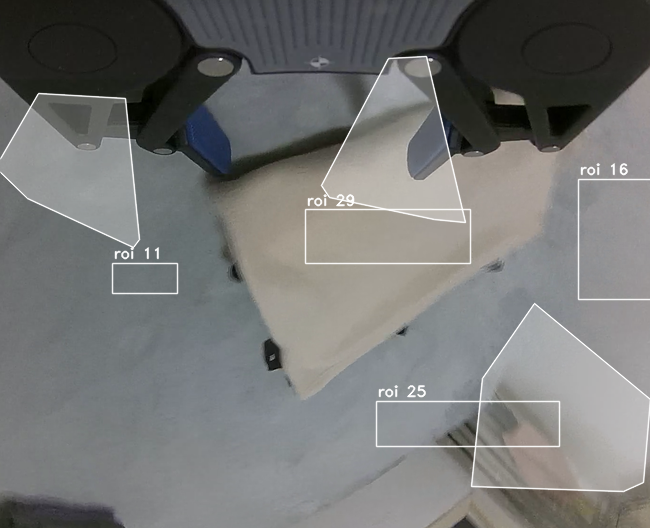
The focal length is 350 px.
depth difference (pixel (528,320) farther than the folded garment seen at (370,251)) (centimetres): 66.6
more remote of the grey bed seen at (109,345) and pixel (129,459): pixel (129,459)
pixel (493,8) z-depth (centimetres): 3.9
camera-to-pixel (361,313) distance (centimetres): 27.9
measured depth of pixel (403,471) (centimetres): 207.3
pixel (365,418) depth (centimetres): 53.7
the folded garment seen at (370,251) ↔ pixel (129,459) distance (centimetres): 29.7
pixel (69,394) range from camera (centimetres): 18.3
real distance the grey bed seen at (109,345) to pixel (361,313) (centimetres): 18.7
